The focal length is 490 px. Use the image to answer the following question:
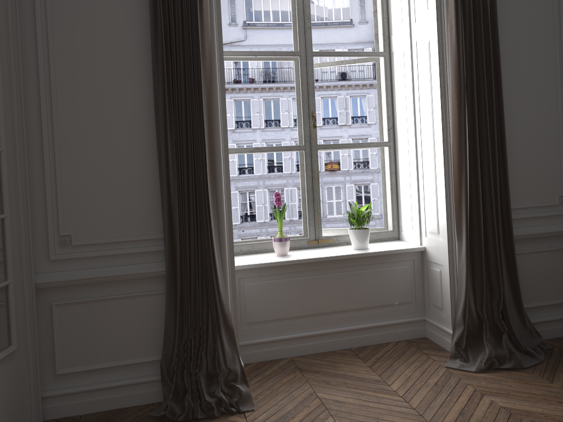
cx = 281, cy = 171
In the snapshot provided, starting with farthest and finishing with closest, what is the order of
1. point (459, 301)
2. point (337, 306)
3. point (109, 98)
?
point (337, 306) → point (459, 301) → point (109, 98)

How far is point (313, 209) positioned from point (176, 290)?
4.57 feet

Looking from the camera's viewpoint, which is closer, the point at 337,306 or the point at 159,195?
the point at 159,195

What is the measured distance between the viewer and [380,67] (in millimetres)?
4094

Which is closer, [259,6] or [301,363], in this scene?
[301,363]

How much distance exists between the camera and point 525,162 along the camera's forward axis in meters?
3.51

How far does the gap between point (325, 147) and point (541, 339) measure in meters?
2.02

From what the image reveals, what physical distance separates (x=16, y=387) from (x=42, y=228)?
0.82 m

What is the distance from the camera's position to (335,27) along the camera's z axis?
6.80 meters

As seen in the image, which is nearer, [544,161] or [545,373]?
[545,373]

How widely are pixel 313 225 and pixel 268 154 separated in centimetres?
298

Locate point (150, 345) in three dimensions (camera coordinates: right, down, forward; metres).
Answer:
(-0.78, 1.03, 2.87)

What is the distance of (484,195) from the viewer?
129 inches

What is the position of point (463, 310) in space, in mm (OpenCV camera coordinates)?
(1194, 909, 3184)

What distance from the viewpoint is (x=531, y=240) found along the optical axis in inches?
138

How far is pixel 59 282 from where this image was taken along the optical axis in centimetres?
272

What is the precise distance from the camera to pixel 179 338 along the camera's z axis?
2801 millimetres

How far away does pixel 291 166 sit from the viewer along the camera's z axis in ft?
22.1

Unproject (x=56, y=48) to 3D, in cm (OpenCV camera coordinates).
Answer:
(-128, -70, 276)

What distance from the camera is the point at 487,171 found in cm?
325

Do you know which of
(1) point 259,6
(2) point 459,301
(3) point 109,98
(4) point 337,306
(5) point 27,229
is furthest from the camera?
(1) point 259,6

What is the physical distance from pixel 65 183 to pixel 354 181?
465cm

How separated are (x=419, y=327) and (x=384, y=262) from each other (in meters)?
0.58
